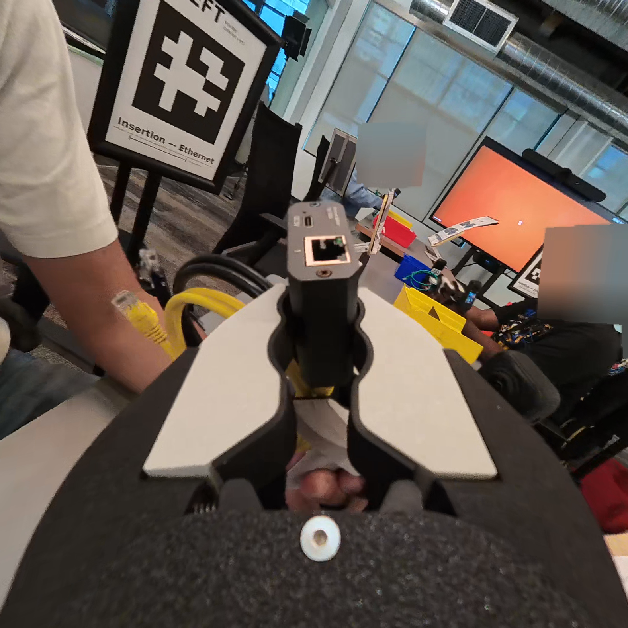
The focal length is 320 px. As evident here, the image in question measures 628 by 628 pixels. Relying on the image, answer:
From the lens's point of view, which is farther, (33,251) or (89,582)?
(33,251)

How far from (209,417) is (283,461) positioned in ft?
0.07

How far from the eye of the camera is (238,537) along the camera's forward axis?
0.05 meters

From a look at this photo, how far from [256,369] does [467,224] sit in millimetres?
2588

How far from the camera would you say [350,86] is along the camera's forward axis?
14.998ft

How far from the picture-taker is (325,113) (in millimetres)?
4761

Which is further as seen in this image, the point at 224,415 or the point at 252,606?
the point at 224,415

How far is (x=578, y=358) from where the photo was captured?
44.58 inches

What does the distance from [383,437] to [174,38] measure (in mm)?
667

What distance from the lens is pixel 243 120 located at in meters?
0.65

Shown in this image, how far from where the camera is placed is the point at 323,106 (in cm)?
472.6

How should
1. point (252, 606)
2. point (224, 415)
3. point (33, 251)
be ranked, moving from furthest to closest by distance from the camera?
point (33, 251) > point (224, 415) > point (252, 606)

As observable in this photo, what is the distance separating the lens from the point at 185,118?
58.5cm

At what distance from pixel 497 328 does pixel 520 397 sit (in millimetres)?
1488

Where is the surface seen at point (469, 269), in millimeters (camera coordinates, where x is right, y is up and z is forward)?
(2236, 635, 4532)

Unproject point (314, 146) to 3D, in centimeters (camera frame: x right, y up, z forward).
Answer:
(1.3, 258.0, 496.9)

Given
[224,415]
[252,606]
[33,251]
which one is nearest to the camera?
[252,606]

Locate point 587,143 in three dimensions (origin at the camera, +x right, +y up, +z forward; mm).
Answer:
(3421, 2130, 3917)

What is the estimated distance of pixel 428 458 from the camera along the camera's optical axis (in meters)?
0.06

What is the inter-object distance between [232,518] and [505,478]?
0.166 ft

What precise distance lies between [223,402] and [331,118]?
18.157ft

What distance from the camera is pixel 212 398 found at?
3.06 inches

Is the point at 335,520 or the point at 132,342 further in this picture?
the point at 132,342
